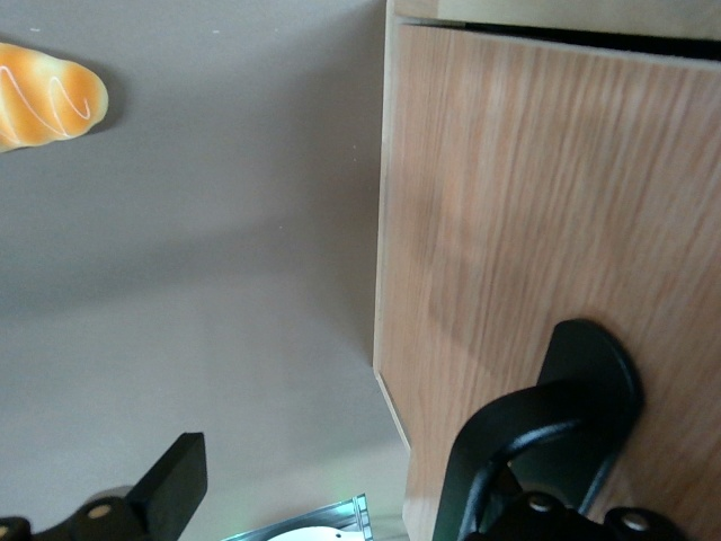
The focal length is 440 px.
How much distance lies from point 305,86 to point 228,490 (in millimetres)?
441

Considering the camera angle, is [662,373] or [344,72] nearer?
[662,373]

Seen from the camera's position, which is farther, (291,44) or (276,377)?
(276,377)

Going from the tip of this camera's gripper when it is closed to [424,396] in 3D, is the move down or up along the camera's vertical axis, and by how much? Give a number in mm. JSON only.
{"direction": "down", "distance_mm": 35}

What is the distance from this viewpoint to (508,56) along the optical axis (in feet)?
0.575

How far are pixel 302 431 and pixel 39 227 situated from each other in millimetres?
314

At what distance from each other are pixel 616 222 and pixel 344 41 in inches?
9.14

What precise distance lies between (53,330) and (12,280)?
0.050 metres

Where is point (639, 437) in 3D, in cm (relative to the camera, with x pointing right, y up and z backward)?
(8.3, -4.9, -13.1)

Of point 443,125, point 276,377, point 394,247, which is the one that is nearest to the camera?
point 443,125

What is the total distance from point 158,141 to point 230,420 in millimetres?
281

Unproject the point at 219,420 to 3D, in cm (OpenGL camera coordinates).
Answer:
(-14.6, -14.5, -43.8)

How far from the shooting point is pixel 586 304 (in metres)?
0.147

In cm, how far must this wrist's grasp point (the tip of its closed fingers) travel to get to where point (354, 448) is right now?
39.0

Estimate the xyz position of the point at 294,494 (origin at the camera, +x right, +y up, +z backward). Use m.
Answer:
(-0.086, -0.268, -0.537)

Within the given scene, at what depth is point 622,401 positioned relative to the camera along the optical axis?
0.411 ft

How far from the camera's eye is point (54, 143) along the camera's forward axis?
0.276 m

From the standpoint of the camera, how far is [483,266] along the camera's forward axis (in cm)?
21.5

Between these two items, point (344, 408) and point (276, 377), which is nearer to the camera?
point (276, 377)

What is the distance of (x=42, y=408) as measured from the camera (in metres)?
0.374

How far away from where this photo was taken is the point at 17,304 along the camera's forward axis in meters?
0.322

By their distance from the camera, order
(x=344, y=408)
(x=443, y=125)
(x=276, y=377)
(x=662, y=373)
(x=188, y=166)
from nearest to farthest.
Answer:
(x=662, y=373) < (x=443, y=125) < (x=188, y=166) < (x=276, y=377) < (x=344, y=408)

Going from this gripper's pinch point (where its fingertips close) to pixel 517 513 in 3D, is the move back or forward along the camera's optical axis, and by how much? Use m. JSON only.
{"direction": "back", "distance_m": 0.065}

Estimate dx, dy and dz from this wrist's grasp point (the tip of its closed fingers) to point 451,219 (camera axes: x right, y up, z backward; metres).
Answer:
(0.061, 0.085, -0.081)

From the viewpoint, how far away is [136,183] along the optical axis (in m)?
0.302

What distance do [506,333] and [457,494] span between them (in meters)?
0.087

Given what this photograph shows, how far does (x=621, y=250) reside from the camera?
131mm
